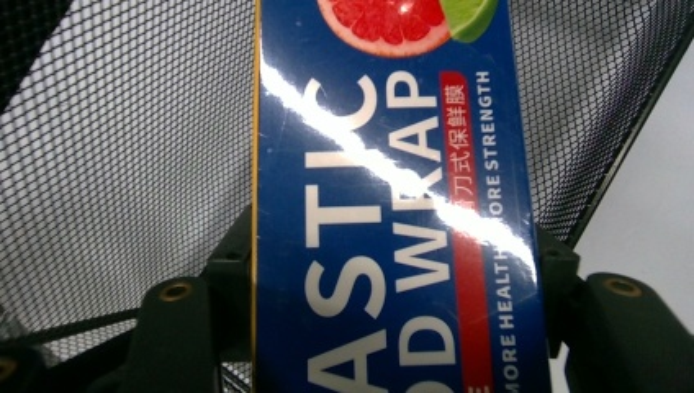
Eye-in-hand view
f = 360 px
[INFO] far object the point at x=498, y=82 vs the point at x=621, y=238: The point at x=621, y=238
[INFO] the point at x=236, y=125 depth value: 23.1 cm
[INFO] camera-to-point at x=310, y=141 distance: 7.3 cm
[INFO] more distant of the point at x=617, y=45 / the point at x=262, y=167: The point at x=617, y=45
[INFO] est. distance the point at x=257, y=372 to the point at x=262, y=167: 3.9 cm
[INFO] the point at x=257, y=372 range from camera: 6.7 cm
